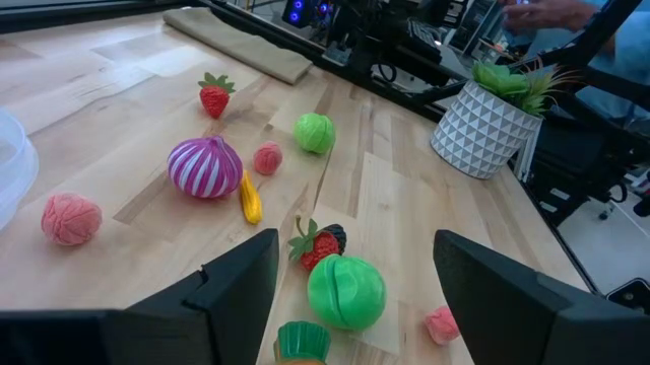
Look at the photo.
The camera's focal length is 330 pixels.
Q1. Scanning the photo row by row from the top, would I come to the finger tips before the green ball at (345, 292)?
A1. yes

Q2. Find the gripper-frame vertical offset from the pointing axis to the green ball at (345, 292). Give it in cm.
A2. down 7.6 cm

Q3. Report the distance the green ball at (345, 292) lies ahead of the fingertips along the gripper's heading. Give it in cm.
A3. 7.2 cm

